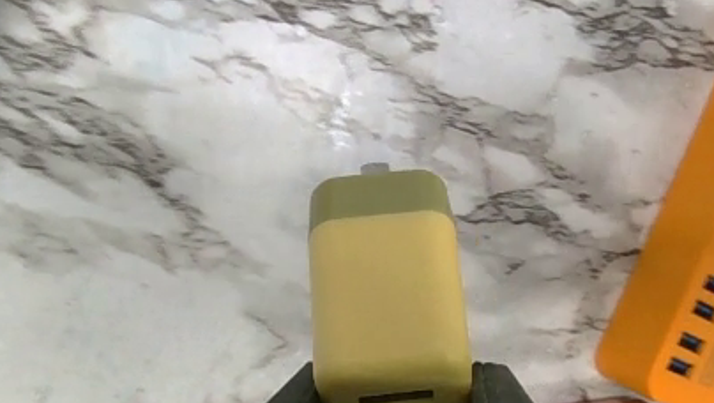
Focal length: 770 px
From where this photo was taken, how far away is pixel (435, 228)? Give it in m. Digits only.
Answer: 0.139
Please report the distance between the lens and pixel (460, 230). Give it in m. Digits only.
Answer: 0.255
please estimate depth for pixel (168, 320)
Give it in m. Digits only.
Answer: 0.227
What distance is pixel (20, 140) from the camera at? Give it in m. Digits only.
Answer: 0.210
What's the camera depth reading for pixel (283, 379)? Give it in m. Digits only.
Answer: 0.241
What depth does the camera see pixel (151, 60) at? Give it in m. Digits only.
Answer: 0.218
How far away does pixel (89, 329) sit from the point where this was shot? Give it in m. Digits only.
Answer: 0.221
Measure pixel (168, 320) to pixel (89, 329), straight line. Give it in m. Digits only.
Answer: 0.021
